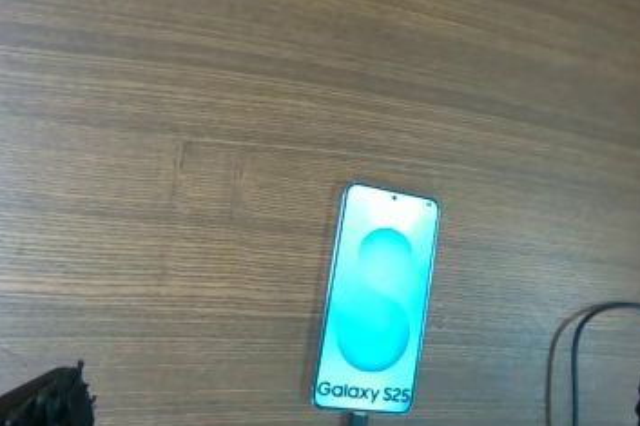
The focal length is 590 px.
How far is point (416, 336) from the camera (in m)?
0.40
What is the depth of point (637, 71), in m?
0.50
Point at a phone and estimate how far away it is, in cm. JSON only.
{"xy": [388, 220], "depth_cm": 39.7}
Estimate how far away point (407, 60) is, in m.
0.42
